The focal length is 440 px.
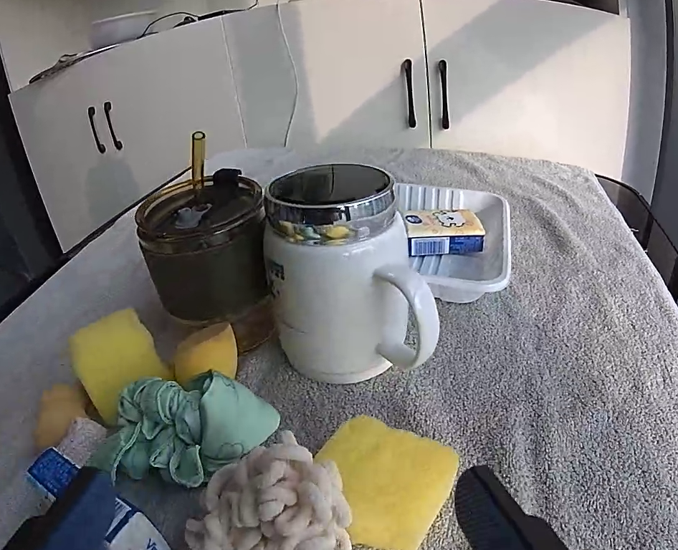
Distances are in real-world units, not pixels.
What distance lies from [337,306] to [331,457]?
82 mm

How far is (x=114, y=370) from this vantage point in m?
0.234

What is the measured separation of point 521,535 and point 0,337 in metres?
0.477

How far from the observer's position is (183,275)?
254 mm

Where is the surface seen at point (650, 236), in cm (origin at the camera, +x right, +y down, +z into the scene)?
(38.9, -6.5, 44.8)

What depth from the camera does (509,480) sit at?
0.197m

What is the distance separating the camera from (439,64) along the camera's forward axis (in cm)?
70.9

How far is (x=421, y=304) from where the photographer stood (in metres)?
0.220

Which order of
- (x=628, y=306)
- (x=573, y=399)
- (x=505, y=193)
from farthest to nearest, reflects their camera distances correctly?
(x=505, y=193), (x=628, y=306), (x=573, y=399)

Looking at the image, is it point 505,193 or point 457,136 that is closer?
point 505,193

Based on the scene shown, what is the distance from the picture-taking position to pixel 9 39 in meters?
0.891

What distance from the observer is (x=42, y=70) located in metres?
0.998

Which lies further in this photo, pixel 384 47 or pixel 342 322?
pixel 384 47

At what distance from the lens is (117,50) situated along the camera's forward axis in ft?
2.708

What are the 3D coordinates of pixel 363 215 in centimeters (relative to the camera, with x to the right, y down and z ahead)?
(1.3, -3.0, 22.4)

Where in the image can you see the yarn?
(271,526)

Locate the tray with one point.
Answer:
(486,280)

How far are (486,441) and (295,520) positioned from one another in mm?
126

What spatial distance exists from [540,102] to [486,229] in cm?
42.7
